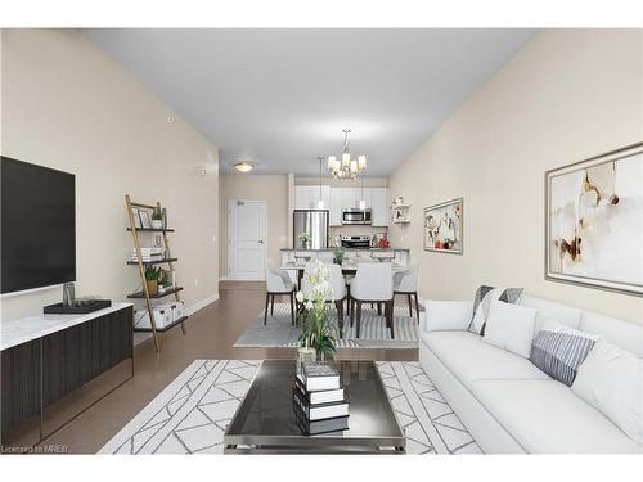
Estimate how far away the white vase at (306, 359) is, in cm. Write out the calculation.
Opposite edges: (301, 347), (301, 373)
Physical span ≈ 15.4 cm
Apparent span = 373 − 347 = 26 px
Focal length ≈ 360 px
Depth = focal length × physical span / apparent span = 360 × 15.4 / 26 = 213.2 cm
